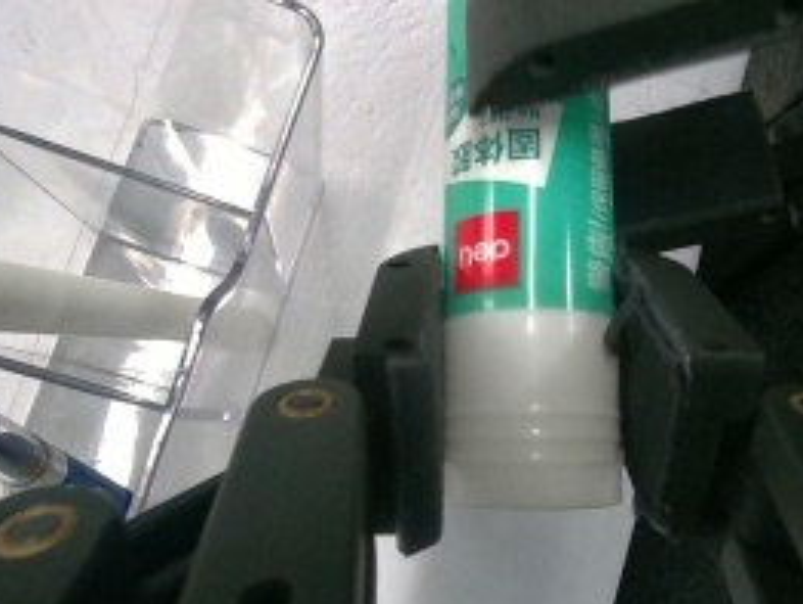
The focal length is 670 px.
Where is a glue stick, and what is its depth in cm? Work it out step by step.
Location: (531, 418)
Edges: (445, 254), (611, 254)
Apparent size = 611 - 445 = 166 px
Real size: about 2.2 cm
Depth = focal length * real size / apparent size = 670 * 2.2 / 166 = 8.9 cm
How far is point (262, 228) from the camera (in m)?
0.13
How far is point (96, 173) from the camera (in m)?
0.13
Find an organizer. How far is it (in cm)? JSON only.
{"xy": [13, 145], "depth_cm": 13.0}
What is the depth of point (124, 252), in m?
0.20
